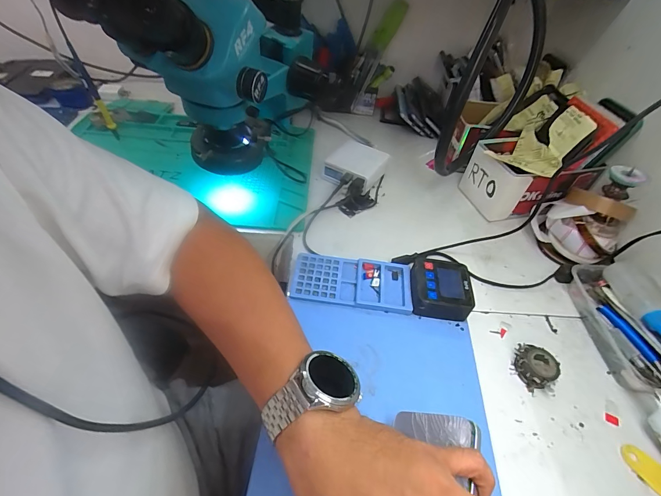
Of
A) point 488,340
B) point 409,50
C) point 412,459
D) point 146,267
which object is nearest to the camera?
point 412,459

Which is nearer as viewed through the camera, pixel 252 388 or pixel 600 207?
pixel 252 388

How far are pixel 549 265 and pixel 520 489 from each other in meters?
0.306

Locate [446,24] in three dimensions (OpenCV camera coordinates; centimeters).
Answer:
(23.6, -45.5, 68.7)

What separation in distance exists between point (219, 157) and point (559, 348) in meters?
0.485

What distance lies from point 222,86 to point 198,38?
0.053m

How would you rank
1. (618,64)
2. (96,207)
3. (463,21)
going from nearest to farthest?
(96,207), (618,64), (463,21)

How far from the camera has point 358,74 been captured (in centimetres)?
72.3

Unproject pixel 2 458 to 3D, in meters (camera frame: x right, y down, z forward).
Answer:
(-0.173, 0.111, 0.177)

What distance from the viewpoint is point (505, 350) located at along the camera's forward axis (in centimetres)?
40.1

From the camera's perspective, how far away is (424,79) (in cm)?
77.4

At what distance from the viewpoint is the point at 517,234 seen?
0.519 meters

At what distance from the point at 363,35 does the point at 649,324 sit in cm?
71.5

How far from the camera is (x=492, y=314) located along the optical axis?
434 mm

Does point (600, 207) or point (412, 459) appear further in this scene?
point (600, 207)

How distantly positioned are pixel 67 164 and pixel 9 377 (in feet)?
0.450

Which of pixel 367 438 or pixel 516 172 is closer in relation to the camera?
pixel 367 438

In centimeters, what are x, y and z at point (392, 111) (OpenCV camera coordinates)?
(14.0, -30.9, 76.4)

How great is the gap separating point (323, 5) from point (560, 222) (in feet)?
1.982

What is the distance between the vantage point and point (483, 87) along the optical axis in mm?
630

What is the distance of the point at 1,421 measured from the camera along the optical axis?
0.176 meters

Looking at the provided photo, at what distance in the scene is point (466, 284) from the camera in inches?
16.30

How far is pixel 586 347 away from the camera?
0.415 meters
